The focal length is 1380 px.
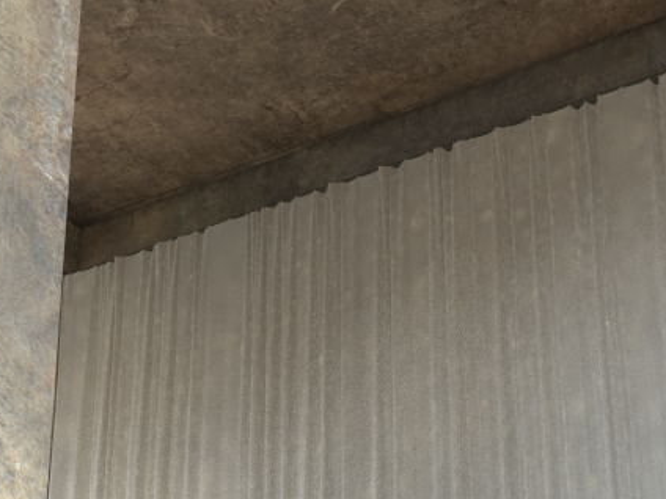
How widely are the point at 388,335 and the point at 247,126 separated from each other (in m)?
2.83

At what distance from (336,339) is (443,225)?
145cm

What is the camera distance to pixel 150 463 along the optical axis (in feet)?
44.9

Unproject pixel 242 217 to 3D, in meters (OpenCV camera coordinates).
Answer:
(-0.92, -0.31, 14.44)

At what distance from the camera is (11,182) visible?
11.2 feet

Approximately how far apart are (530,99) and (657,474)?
162 inches

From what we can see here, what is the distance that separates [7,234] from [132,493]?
10.6m

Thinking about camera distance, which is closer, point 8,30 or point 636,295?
point 8,30

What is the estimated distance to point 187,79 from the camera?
13694 mm

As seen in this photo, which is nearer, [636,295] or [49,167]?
[49,167]

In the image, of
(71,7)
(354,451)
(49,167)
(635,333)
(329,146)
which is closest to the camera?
(49,167)

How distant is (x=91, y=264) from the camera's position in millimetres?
15615

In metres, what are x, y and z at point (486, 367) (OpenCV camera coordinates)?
(1.34, 1.02, 12.09)

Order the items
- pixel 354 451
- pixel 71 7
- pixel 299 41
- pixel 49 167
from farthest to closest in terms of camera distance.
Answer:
pixel 299 41 → pixel 354 451 → pixel 71 7 → pixel 49 167

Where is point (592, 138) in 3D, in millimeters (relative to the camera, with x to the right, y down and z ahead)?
(2294, -944, 12650)

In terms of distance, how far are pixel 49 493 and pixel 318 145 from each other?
453 centimetres

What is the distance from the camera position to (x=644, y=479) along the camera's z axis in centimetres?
1085

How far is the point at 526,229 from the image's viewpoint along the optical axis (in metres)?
12.5

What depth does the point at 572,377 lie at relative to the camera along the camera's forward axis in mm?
11592

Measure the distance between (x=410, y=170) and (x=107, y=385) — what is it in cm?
384

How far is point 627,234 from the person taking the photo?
471 inches

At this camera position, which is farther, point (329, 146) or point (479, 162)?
point (329, 146)

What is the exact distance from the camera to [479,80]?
45.0 feet
